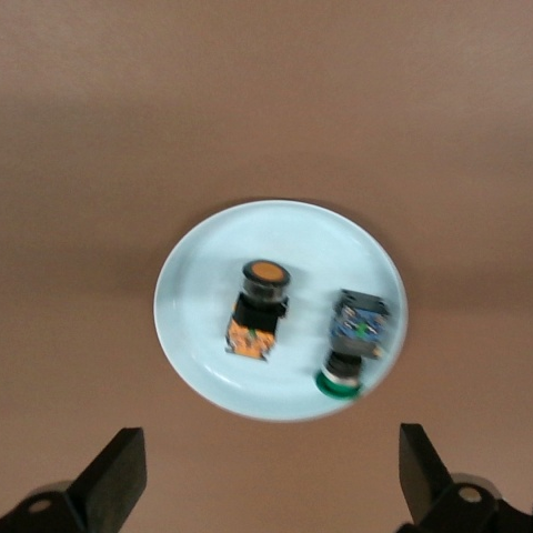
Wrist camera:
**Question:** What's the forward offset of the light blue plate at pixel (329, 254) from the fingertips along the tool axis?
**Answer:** Close to 15.8 cm.

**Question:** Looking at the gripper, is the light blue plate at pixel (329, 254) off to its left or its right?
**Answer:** Right, I think.

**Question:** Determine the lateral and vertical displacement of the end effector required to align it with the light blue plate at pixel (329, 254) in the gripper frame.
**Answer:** Shift 3.0 cm right and 6.1 cm up.

